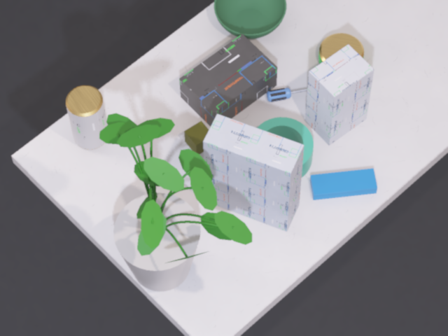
the box near (338,94) observed depth (m): 2.2
distance to the spot at (326,304) minus distance to the block near (196,136) (m): 0.6
the can near (86,116) depth from viewpoint (m): 2.3
